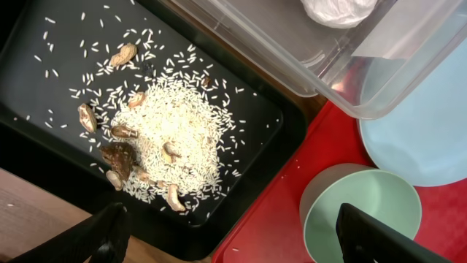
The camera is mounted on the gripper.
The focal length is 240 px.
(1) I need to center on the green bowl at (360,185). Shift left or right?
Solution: Right.
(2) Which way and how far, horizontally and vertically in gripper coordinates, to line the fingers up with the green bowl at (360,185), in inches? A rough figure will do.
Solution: Move the gripper 6 in right and 4 in down.
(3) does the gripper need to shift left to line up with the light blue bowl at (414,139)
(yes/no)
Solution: No
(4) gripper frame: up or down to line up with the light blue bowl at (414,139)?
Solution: It's down.
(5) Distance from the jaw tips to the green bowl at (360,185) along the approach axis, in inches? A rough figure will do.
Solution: 6 in forward.
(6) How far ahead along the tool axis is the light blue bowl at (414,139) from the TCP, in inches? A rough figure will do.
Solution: Still 6 in.
